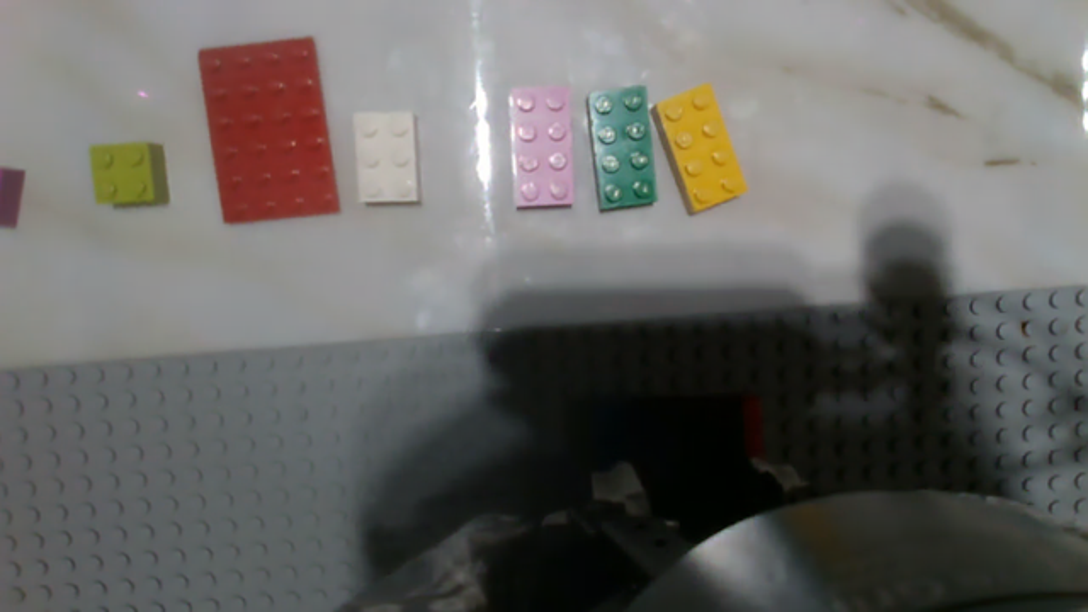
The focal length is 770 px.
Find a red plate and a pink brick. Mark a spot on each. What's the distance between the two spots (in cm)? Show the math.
Red plate: at (260, 130), depth ≈ 21.6 cm
Pink brick: at (543, 148), depth ≈ 21.4 cm
Offset in the image plane ≈ 7.9 cm
Depth offset = 21.6 − 21.4 = 0.2 cm
Distance = √(offset in the image plane² + depth offset²) = √(7.9² + 0.2²) = 7.9 cm
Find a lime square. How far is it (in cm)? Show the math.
Location: (130, 172)
Opposite edges: (127, 142), (131, 205)
Size in the image = √((131 − 127)² + (205 − 142)²) = 63 px
Physical size ≈ 1.7 cm
Depth = focal length × physical size / size in the image = 770 × 1.7 / 63 = 20.8 cm
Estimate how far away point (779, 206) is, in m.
0.224
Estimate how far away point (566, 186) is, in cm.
21.4
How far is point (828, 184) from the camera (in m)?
0.224
